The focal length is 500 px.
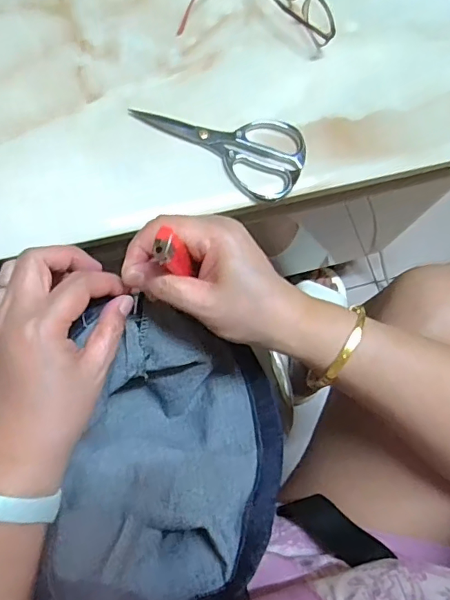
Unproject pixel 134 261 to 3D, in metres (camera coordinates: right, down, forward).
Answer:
(-0.060, -0.026, 0.325)

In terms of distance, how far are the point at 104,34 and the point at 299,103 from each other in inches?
9.00

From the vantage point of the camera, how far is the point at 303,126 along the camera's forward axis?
521mm

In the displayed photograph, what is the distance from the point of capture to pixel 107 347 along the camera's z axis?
0.321m

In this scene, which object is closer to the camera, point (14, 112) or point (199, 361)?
point (199, 361)

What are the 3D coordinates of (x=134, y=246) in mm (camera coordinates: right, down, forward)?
(-61, -36, 327)

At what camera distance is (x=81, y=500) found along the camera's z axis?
13.15 inches

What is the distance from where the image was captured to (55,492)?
301 mm

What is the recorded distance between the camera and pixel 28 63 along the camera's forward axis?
505mm

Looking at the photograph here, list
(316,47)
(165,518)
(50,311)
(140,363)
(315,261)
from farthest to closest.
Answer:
(315,261), (316,47), (140,363), (165,518), (50,311)

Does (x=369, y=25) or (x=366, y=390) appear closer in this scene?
(x=366, y=390)

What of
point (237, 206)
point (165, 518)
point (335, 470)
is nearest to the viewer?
point (165, 518)

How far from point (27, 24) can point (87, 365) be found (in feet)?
1.385

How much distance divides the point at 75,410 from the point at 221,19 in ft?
1.541

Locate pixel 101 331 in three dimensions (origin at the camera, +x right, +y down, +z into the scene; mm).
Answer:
(-82, 21, 322)

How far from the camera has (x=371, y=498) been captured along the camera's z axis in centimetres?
42.6

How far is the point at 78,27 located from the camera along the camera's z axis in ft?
1.740

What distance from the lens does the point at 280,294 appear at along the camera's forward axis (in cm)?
33.4

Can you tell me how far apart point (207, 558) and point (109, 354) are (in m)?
0.154

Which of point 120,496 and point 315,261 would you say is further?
point 315,261

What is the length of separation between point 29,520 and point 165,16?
0.518m

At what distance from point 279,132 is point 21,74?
27.6 cm

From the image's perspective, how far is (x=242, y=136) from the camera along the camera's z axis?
1.669 ft
